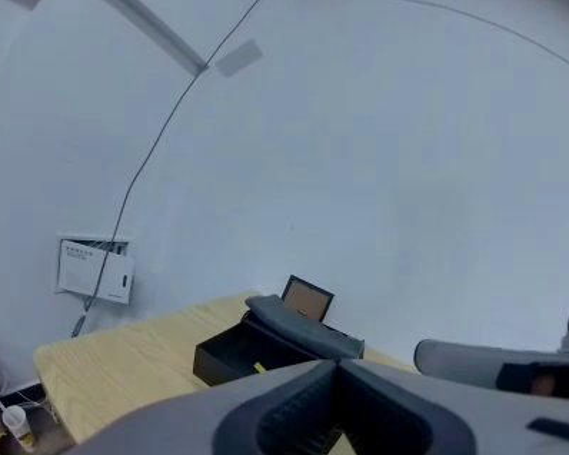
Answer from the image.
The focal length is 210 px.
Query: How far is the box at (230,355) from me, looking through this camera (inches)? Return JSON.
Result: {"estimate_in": 14.2}
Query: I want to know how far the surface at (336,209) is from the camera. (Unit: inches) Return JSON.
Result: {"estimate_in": 25.5}
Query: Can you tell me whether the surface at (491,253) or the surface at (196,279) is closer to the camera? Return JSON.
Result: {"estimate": "surface at (491,253)"}
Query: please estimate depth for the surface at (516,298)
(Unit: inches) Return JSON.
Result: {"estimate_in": 15.4}
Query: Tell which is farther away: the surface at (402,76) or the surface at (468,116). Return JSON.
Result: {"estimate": "surface at (402,76)"}
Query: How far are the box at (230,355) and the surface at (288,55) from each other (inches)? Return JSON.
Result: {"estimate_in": 41.7}
